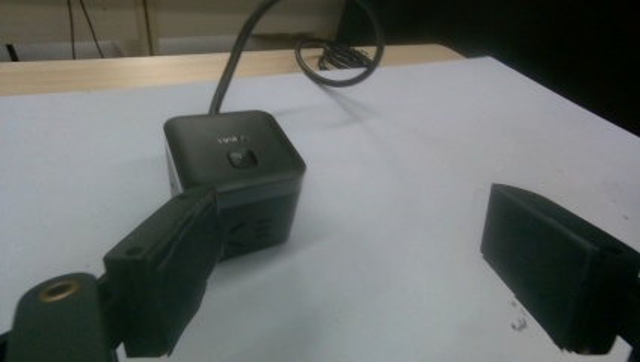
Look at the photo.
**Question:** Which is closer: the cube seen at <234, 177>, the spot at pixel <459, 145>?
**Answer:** cube seen at <234, 177>

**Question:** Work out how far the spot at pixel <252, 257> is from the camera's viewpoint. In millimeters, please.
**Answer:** 185

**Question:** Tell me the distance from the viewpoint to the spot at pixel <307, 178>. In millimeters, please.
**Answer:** 243

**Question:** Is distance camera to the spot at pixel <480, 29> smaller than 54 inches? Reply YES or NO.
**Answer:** YES

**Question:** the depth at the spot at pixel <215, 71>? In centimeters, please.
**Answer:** 36.7

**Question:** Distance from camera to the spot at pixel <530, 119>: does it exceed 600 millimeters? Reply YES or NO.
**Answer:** NO

